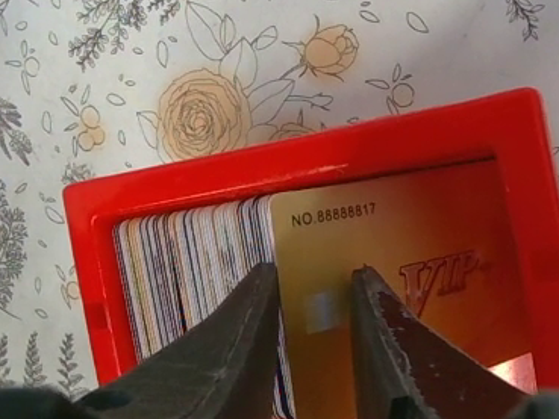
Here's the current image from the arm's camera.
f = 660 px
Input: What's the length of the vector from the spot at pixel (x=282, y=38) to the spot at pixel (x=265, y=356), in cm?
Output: It's about 14.4 centimetres.
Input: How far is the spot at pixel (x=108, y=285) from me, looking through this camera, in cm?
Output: 16.9 centimetres or so.
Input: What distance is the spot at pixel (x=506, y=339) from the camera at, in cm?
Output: 16.9 centimetres or so.
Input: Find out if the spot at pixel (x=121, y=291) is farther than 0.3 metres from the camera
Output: No.
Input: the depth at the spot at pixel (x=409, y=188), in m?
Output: 0.152 metres, roughly.
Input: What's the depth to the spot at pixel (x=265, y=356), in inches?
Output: Maybe 4.3 inches.
